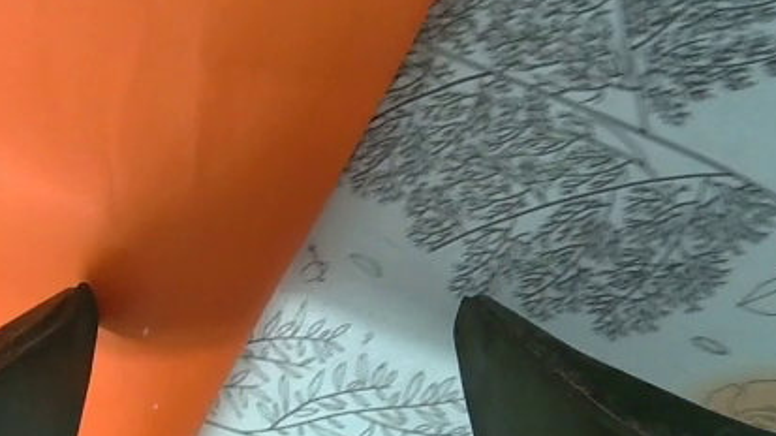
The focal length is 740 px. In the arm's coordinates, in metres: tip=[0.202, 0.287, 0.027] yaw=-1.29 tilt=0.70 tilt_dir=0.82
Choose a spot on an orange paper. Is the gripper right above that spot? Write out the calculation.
Orange paper: at (29, 34)
Going straight down, the gripper lands at: (303, 282)
Offset right in the image ≈ -0.055 m
Offset up in the image ≈ 0.052 m
Image right, in the arm's axes = (cos(yaw), sin(yaw)) = (cos(-1.29), sin(-1.29)) = (0.277, -0.961)
Image up, in the arm's axes = (-sin(yaw), cos(yaw)) = (0.961, 0.277)
Move = offset right × image right + offset up × image up = -0.055 × (0.277, -0.961) + 0.052 × (0.961, 0.277) = (0.035, 0.067) m
New position = tip + move = (0.202, 0.287) + (0.035, 0.067) = (0.237, 0.354) m
Length of the move = √(0.035² + 0.067²) = 0.076 m
Lined up (within 0.02 m)? 0.076 ≥ 0.02, so no
